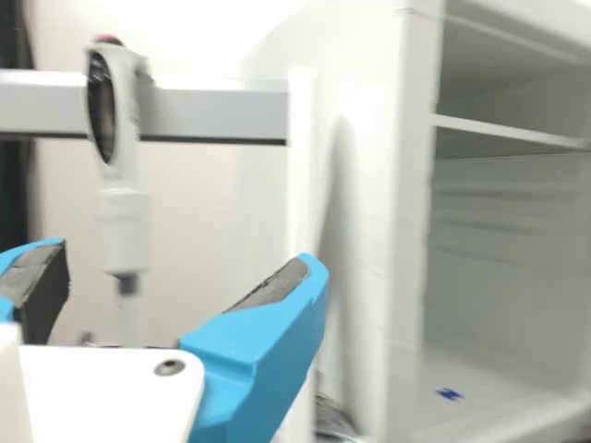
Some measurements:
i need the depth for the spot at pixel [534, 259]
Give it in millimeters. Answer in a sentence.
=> In this image, the depth of the spot at pixel [534, 259] is roughly 491 mm.
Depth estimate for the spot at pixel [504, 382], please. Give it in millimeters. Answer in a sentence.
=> From the viewpoint of this photo, the spot at pixel [504, 382] is 472 mm away.
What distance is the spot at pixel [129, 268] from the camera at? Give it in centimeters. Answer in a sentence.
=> The spot at pixel [129, 268] appears at a camera distance of 28.5 cm.
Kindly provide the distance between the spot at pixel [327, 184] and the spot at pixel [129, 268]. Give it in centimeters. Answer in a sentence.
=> As the crow flies, the spot at pixel [327, 184] to the spot at pixel [129, 268] is 17.8 cm.
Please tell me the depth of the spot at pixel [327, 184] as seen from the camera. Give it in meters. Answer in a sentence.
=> The camera sees the spot at pixel [327, 184] at a depth of 0.363 m.
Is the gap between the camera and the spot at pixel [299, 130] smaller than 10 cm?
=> No
